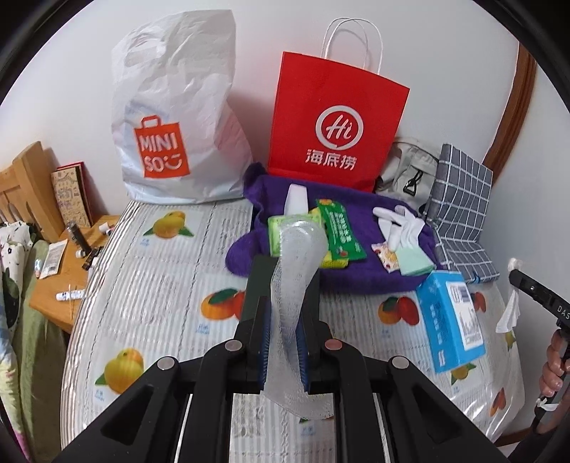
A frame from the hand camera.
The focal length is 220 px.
- How much is the distance from the point at (418,281) to the point at (177,210)? Measure in inches. Just the number.
= 16.9
- Depth of the point at (307,61) from the viewer? Measure in inches. Just the number.
= 9.5
- Okay, the point at (418,281) versus the point at (177,210): which one's closer to the camera?
= point at (418,281)
- Which is the more faraway one, the point at (394,312) or the point at (335,210)?
= point at (335,210)
- How far away from the viewer does the point at (162,107) sit? Measure in inches. Just the number.
= 8.1
